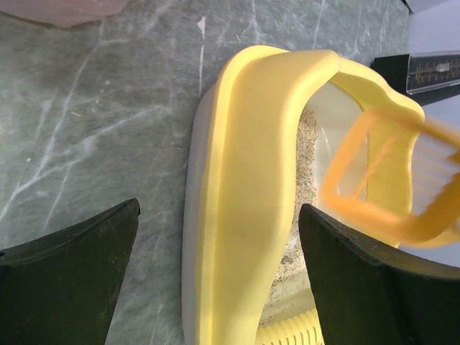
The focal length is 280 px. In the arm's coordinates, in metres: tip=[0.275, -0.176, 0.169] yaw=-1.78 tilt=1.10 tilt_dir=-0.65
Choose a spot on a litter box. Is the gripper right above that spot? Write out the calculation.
Litter box: pixel (240, 194)
Where the gripper would land: (118, 197)
Error right in the image: about 0.062 m
Error up in the image: about 0.006 m
Image right, in the arm's axes = (cos(yaw), sin(yaw)) = (cos(-1.78), sin(-1.78)) = (-0.208, -0.978)
Image up, in the arm's axes = (-sin(yaw), cos(yaw)) = (0.978, -0.208)
Move = error right * image right + error up * image up = 0.062 * (-0.208, -0.978) + 0.006 * (0.978, -0.208) = (-0.007, -0.062) m
Goal = tip + move = (0.275, -0.176) + (-0.007, -0.062) = (0.268, -0.238) m
Distance to move = sqrt((-0.007)^2 + (-0.062)^2) = 0.062 m
Lined up (within 0.02 m)? 0.062 >= 0.02, so no
